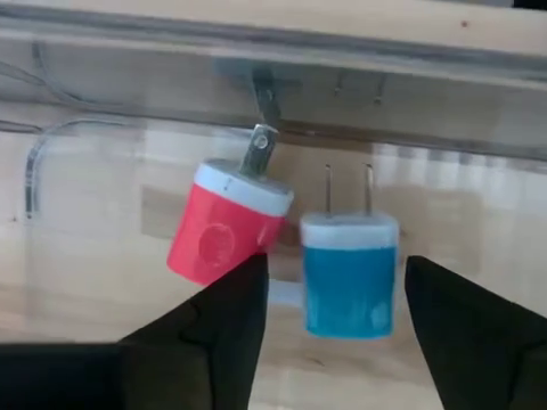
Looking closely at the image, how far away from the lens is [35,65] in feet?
0.442

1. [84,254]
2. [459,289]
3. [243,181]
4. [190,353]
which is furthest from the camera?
[84,254]

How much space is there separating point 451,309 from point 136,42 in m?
0.121

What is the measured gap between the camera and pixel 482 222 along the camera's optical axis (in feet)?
0.421

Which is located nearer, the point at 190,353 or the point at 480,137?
the point at 190,353

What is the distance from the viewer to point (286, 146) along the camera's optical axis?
0.135 meters

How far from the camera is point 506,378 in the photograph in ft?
0.191

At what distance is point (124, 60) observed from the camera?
0.419 feet

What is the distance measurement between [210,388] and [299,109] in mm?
93

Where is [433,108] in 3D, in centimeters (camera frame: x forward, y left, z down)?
(11.7, -5.2, -3.2)

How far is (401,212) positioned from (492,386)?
0.076m

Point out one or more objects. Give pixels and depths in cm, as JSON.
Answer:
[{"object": "blue plug adapter", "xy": [349, 277], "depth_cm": 10.5}, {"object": "red plug adapter", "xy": [222, 231], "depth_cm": 10.9}]

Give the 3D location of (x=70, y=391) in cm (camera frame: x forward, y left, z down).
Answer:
(3.8, 2.0, 1.8)

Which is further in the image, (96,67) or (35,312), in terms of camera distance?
(35,312)

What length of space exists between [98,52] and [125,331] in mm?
106

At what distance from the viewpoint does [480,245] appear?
130mm

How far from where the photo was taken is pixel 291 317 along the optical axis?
0.144 meters

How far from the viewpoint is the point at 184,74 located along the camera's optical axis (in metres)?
0.127
